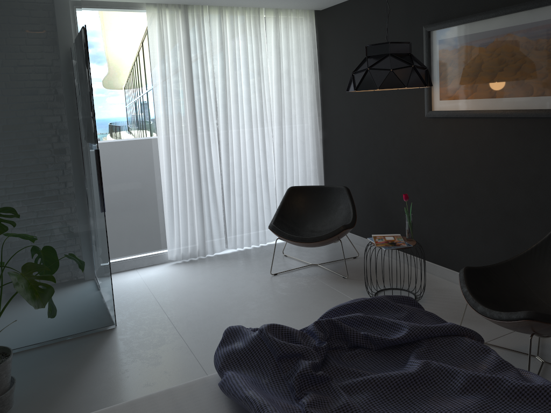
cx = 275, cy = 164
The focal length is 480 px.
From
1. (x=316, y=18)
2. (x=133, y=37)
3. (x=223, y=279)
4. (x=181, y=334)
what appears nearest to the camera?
(x=181, y=334)

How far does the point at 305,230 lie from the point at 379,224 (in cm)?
74

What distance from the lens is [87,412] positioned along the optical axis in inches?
96.0

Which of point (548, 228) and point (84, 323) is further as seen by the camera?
point (84, 323)

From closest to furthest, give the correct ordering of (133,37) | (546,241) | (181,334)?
(546,241), (181,334), (133,37)

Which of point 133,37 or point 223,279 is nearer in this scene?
point 223,279

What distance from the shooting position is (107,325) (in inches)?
132

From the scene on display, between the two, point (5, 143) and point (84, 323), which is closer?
point (5, 143)

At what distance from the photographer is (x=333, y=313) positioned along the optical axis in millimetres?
2076

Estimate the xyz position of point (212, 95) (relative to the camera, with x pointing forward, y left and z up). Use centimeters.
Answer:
(475, 63, 68)

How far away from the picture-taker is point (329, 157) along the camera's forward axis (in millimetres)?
5275

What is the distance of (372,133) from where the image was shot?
15.0ft

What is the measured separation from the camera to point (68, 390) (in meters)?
2.64

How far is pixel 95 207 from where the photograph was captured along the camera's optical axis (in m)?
3.25

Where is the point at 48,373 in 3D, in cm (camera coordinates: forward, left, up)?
(283, 135, -125)

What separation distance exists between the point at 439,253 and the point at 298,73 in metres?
2.36

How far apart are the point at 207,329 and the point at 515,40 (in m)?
2.83

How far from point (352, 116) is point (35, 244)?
3073 millimetres

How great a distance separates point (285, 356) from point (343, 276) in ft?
7.94

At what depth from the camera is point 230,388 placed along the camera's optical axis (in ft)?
5.29

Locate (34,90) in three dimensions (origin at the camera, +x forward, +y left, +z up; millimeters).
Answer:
(3020, 1530, 471)

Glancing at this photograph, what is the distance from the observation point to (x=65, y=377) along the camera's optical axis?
277 centimetres

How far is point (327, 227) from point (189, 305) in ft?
4.86
